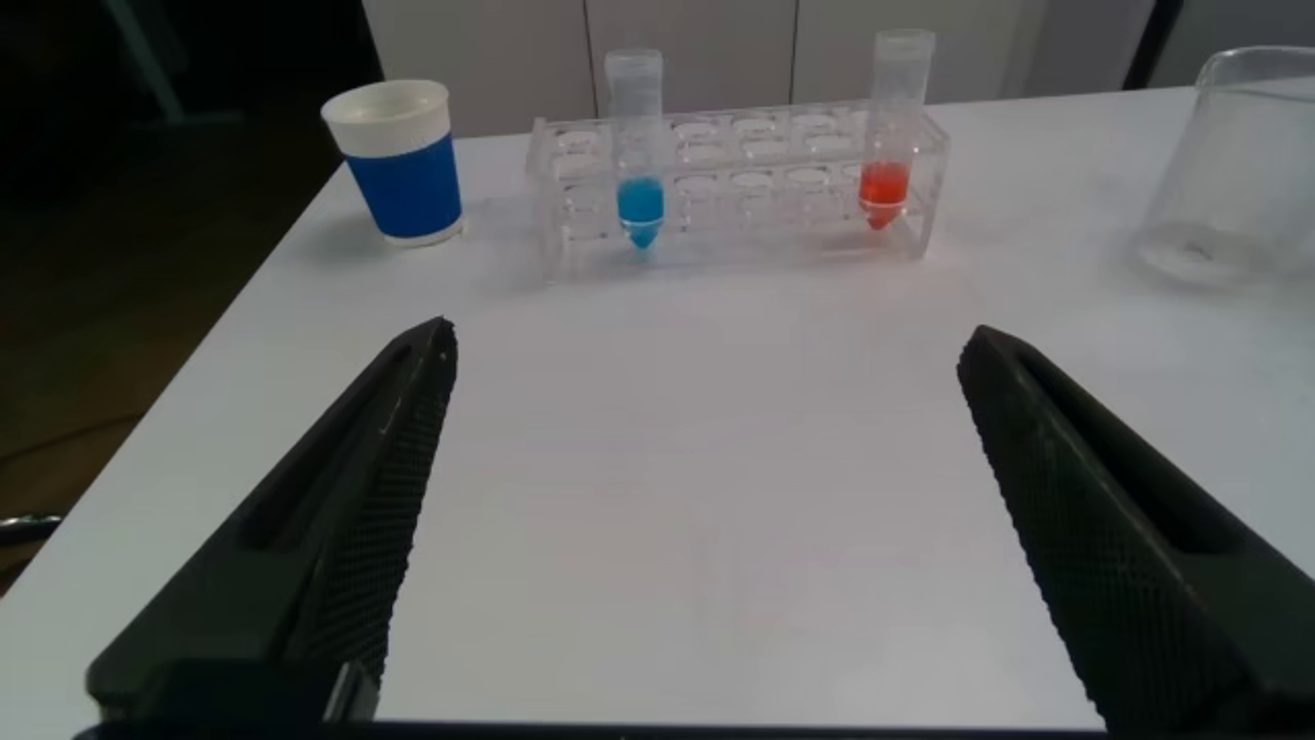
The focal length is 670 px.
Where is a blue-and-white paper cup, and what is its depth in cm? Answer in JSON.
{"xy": [391, 122], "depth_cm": 39.3}
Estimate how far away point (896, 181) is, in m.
0.388
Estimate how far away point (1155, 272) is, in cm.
38.2
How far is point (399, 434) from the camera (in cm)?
9.2
